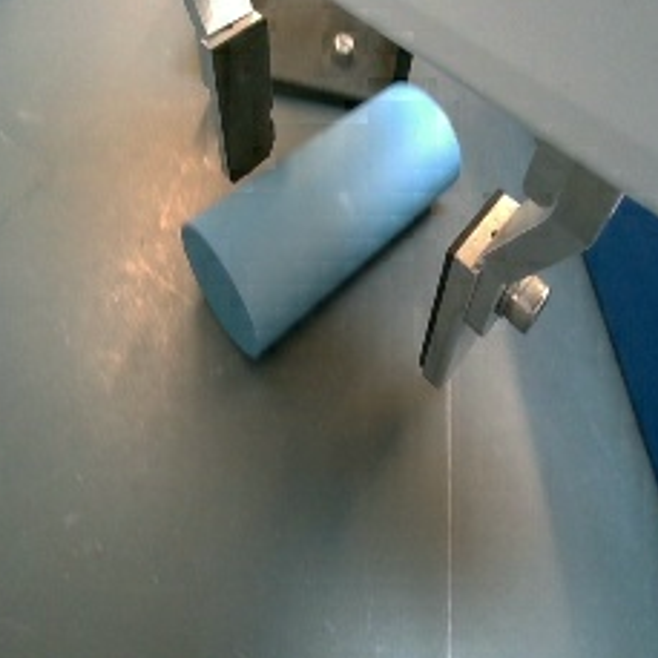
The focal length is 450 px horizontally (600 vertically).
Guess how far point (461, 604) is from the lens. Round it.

12 cm

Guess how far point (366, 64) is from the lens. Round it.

22 cm

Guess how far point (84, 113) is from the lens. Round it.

19 cm

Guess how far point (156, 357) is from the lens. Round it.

15 cm

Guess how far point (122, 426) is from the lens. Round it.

13 cm

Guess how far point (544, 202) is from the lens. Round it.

10 cm

